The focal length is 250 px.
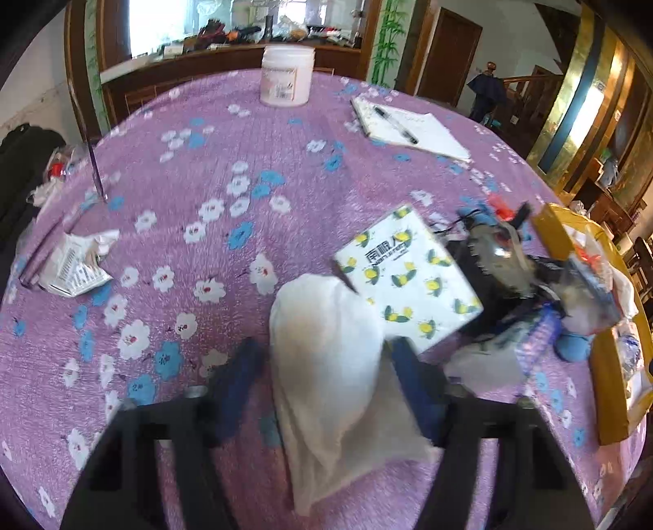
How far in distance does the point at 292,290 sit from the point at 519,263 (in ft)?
0.46

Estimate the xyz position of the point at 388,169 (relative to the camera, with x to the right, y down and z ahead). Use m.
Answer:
(0.070, -0.118, 0.258)

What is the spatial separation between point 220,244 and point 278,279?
53 mm

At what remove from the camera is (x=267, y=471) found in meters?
0.09

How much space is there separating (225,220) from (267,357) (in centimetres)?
11.3

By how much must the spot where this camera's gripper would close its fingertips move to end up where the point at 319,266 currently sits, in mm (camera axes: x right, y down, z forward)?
(-4, -40, 36)

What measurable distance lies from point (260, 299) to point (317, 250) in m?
0.05

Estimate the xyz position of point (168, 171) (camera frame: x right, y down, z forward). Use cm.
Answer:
(-16.9, -11.1, 21.5)

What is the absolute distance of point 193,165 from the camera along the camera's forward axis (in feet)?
0.73

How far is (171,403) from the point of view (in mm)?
66

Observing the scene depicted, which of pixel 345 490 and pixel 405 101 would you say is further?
pixel 405 101

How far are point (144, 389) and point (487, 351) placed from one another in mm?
182

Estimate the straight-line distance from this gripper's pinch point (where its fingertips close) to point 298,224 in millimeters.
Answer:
95

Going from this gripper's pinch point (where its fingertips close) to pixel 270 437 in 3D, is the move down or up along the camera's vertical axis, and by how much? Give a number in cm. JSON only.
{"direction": "down", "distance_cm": 4.6}

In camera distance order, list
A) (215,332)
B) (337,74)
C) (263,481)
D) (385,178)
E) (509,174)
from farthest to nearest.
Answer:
(337,74), (509,174), (385,178), (215,332), (263,481)

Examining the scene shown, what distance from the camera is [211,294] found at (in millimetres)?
146

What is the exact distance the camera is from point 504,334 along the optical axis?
10.0 centimetres

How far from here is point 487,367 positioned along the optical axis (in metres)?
0.09

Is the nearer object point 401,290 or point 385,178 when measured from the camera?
point 401,290

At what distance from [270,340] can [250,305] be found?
30 mm

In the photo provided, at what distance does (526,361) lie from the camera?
7.9cm

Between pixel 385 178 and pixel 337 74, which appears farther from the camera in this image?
pixel 337 74

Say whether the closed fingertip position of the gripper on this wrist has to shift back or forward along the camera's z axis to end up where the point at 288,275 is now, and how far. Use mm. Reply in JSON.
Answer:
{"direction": "forward", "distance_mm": 29}

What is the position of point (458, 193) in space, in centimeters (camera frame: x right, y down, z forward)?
(15.5, -9.5, 25.4)

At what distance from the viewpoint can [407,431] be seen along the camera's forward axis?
0.341 feet

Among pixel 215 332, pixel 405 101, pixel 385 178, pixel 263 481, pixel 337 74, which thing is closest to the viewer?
pixel 263 481

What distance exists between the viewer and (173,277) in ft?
0.49
